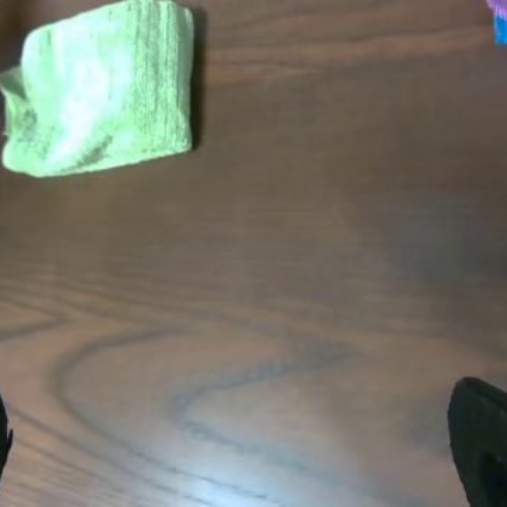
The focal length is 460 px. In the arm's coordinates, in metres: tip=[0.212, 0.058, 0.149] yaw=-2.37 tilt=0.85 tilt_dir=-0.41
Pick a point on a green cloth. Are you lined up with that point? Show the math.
Green cloth: pixel (97, 86)
Where the gripper would land if lowered straight down: (343, 417)
Gap right in the image ≈ -0.152 m
Gap up in the image ≈ 0.226 m
Image right, in the arm's axes = (cos(yaw), sin(yaw)) = (cos(-2.37), sin(-2.37)) = (-0.717, -0.697)
Image up, in the arm's axes = (-sin(yaw), cos(yaw)) = (0.697, -0.717)
Move = gap right × image right + gap up × image up = -0.152 × (-0.717, -0.697) + 0.226 × (0.697, -0.717) = (0.267, -0.056) m
Goal = tip + move = (0.212, 0.058) + (0.267, -0.056) = (0.479, 0.002) m
Length of the move = √(0.267² + (-0.056)²) = 0.273 m
Lined up (within 0.02 m)? 0.273 ≥ 0.02, so no
